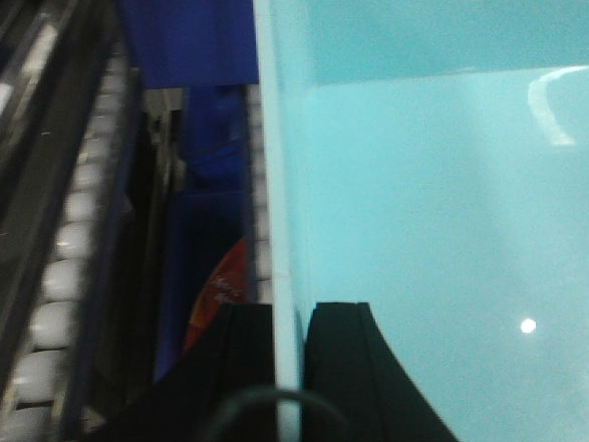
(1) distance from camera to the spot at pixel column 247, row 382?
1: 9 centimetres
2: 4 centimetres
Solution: 1
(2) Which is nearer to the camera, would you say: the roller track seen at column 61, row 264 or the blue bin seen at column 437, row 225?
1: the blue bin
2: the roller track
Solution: 1
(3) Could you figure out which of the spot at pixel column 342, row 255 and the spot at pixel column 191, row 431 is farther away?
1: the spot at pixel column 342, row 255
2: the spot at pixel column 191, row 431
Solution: 1
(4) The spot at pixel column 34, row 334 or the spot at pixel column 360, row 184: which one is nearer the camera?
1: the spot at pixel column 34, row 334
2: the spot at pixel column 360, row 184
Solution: 2
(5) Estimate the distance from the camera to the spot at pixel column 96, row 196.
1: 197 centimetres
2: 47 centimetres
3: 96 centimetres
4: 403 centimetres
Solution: 2
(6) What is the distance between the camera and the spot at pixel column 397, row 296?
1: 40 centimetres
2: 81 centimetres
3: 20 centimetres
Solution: 3
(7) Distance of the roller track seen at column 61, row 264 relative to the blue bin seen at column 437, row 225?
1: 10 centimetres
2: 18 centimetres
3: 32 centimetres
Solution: 3
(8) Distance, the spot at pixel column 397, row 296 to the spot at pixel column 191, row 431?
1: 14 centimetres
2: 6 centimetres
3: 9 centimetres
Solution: 1
